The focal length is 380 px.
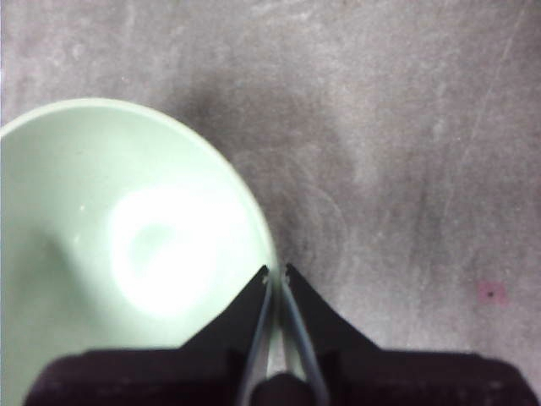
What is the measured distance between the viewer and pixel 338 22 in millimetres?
186

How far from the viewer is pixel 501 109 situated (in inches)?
6.11

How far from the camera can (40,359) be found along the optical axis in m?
0.158

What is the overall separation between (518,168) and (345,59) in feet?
0.292

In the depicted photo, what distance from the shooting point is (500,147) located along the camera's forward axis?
6.06 inches

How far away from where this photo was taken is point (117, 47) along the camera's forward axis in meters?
0.241

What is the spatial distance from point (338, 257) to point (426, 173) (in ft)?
0.173

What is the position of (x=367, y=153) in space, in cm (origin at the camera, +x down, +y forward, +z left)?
(-2.2, 17.3, -4.1)

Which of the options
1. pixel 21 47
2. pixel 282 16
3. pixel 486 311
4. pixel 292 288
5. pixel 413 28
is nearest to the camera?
pixel 292 288

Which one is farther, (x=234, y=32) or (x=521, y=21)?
(x=234, y=32)

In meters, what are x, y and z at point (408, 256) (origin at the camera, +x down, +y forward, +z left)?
(0.023, 0.162, -0.056)

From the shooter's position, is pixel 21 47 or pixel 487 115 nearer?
pixel 487 115

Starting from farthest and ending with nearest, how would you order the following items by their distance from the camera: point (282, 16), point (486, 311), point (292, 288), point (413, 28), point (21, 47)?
point (21, 47), point (282, 16), point (413, 28), point (486, 311), point (292, 288)

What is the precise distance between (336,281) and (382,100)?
0.278 feet

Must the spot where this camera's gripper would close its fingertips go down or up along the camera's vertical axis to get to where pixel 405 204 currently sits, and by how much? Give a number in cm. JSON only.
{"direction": "up", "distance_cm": 2.5}

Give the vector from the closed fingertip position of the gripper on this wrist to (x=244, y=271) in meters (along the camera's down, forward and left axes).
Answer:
(0.003, 0.027, 0.014)

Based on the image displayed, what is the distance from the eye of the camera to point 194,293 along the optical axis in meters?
0.178

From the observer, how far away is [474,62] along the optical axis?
0.161 metres

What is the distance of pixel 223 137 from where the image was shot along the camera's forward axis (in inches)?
8.01

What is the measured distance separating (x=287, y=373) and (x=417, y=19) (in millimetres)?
163

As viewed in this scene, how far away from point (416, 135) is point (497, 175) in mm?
36

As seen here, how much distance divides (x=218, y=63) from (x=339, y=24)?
0.068 metres

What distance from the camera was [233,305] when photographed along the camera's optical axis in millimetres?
100

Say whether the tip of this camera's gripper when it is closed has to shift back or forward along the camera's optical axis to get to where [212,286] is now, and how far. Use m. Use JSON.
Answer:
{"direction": "forward", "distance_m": 0.041}

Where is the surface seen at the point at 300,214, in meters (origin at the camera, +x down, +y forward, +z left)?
(0.006, 0.182, -0.011)

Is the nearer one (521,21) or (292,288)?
(292,288)

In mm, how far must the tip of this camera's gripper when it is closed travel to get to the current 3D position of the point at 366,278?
53
